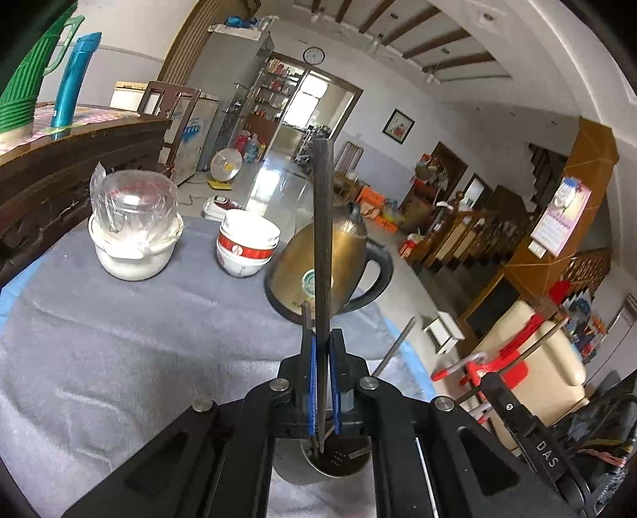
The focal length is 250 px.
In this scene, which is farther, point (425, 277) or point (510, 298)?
point (425, 277)

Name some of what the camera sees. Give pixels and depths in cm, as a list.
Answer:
- dark chopstick (322, 219): 8.6 cm
- plastic-wrapped jar (135, 239): 27.5 cm
- metal utensil holder (290, 462): 19.8 cm
- round table (119, 339): 24.5 cm
- brass kettle (295, 263): 41.7 cm

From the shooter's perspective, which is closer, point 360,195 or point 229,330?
point 229,330

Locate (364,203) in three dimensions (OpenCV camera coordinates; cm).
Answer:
(79.1, -118.0, 394.8)

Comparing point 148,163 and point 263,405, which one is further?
point 148,163

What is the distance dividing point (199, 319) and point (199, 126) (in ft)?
6.763

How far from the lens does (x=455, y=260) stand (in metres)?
3.019

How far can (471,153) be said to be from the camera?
4031 mm

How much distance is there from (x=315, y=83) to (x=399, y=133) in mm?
1812

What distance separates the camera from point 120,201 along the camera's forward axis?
0.244 meters

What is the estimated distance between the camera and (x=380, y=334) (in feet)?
1.787

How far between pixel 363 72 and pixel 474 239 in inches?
131.31

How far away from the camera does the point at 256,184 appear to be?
9.735 ft

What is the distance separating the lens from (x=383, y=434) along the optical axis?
0.057 m

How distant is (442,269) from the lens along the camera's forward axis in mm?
2884

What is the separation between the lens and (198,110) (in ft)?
4.727

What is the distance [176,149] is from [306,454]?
1.491 m

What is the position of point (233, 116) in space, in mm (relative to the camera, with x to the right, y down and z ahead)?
(-1024, -1899, 2388)
